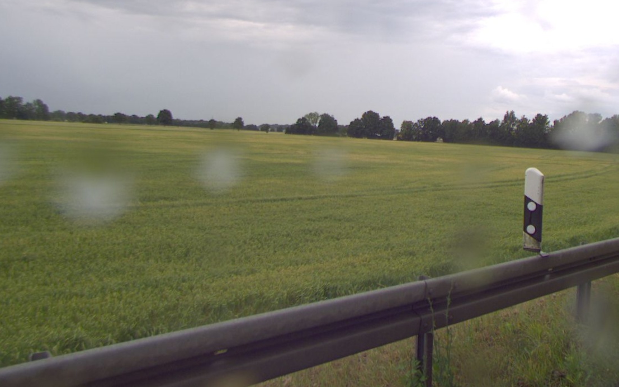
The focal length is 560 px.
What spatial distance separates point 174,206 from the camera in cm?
2038

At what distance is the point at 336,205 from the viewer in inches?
871

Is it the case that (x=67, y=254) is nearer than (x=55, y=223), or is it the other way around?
(x=67, y=254)

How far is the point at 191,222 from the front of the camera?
1665 centimetres

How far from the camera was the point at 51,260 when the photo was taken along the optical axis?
11642 millimetres

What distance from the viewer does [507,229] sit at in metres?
16.7

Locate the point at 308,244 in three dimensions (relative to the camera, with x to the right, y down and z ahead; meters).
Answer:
(0.01, 1.21, 14.14)

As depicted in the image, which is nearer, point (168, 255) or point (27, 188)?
point (168, 255)

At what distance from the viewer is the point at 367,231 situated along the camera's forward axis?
16.1 metres

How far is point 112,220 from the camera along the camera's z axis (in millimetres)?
16973

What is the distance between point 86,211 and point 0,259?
6606 mm

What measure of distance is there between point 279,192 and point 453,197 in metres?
8.67

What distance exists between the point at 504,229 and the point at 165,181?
18842 mm

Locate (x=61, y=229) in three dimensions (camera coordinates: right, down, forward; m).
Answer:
(-6.43, 0.87, 15.20)

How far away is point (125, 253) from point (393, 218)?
9.26 m

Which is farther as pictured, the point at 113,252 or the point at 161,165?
the point at 161,165

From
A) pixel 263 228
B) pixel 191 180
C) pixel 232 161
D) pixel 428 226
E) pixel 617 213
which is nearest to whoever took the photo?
pixel 263 228

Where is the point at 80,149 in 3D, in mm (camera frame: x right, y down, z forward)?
(-21465, -4077, 54270)

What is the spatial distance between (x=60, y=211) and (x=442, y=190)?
753 inches

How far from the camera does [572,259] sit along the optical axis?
1381cm

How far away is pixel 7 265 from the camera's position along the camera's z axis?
1097 cm

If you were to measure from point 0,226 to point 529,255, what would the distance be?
13118 millimetres

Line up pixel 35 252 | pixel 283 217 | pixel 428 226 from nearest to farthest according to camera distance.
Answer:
pixel 35 252
pixel 428 226
pixel 283 217
